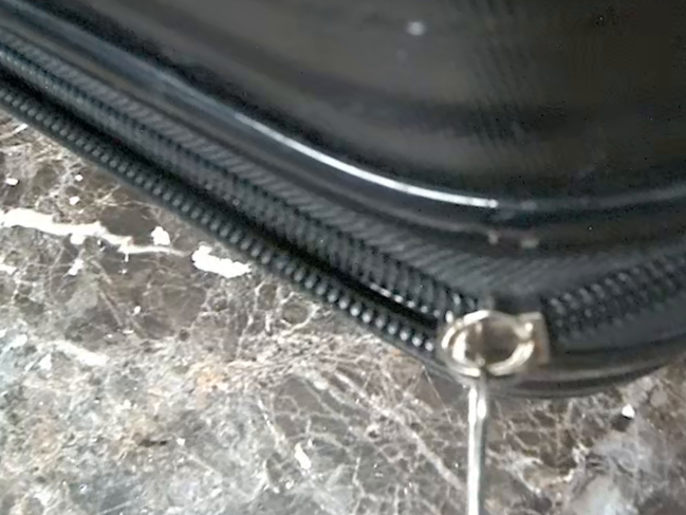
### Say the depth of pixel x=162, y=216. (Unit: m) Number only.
0.232

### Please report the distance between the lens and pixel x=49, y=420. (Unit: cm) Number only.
22.2

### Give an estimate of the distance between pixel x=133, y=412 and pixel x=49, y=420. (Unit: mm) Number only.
25

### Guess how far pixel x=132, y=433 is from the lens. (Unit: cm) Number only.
21.3

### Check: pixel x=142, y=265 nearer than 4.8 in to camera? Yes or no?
No

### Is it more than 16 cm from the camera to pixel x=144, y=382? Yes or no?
Yes

